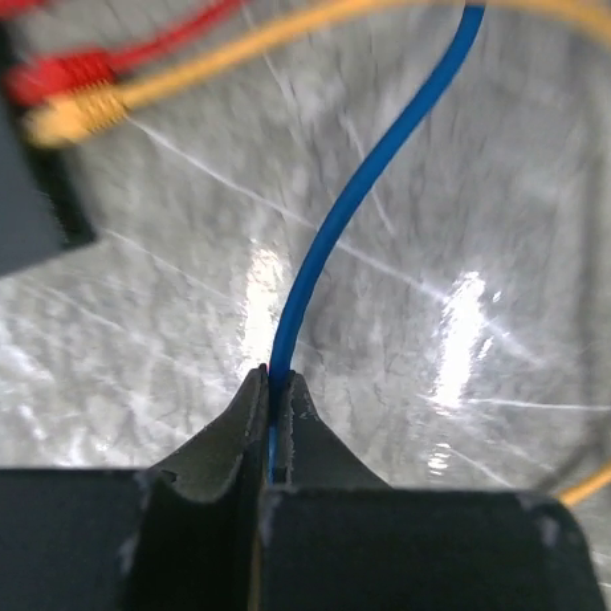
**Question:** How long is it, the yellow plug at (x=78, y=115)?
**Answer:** ~1.4 in

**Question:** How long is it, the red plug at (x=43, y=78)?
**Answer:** ~1.4 in

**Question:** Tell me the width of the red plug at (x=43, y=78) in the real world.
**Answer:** ~0.4 in

